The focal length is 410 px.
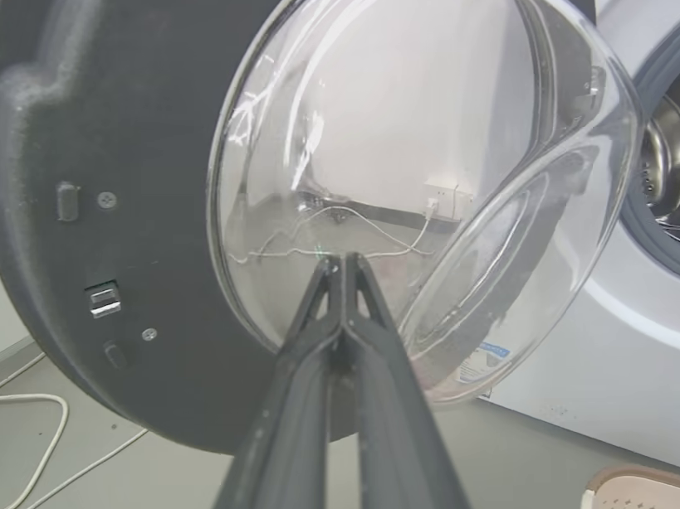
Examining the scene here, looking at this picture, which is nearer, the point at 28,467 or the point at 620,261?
the point at 620,261

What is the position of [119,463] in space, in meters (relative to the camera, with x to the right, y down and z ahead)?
(-0.343, 0.327, 0.643)

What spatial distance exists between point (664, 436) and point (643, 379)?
10.9 cm

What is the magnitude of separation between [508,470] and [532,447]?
60mm

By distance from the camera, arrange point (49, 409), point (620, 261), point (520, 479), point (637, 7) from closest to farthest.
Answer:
point (637, 7), point (620, 261), point (520, 479), point (49, 409)

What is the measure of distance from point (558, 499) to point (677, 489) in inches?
6.92

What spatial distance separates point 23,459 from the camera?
665 mm

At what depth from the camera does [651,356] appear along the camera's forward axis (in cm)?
50.3

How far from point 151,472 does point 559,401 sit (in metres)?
0.627

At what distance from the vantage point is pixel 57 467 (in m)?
0.645

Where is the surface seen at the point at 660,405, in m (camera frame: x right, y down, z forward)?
(0.432, 0.206, 0.530)

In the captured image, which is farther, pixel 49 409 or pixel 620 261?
pixel 49 409

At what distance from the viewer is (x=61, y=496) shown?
23.71 inches

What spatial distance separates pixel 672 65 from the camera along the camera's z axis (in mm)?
374

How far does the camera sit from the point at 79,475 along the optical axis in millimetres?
629

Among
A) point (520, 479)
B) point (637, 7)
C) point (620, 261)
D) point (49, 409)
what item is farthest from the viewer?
point (49, 409)

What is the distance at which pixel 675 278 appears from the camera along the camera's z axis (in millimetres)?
463

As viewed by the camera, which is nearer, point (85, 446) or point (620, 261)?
point (620, 261)

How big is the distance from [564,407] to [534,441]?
0.080 metres

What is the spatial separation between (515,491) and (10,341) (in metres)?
1.080

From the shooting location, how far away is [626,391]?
1.789 ft

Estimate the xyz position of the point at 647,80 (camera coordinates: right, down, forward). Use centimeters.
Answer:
(30.9, -17.5, 38.8)

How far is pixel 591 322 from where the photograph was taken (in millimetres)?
520
